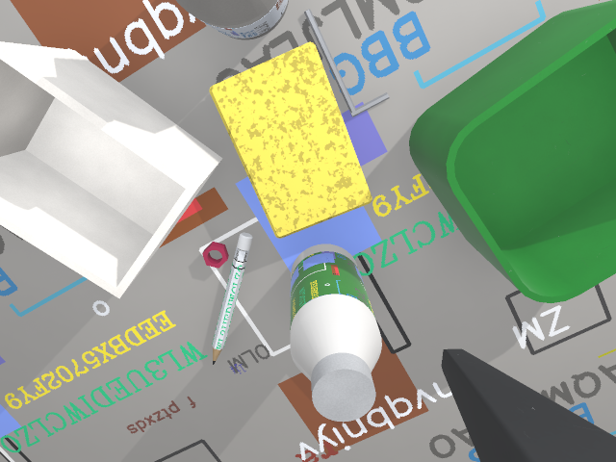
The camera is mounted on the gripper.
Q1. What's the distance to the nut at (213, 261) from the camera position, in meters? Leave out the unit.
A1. 0.328

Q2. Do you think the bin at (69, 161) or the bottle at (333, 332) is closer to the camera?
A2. bottle

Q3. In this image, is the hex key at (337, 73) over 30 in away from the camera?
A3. No

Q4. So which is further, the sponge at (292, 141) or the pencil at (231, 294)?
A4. pencil

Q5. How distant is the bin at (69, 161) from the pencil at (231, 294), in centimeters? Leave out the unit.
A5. 14.5

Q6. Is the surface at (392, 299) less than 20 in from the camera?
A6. Yes

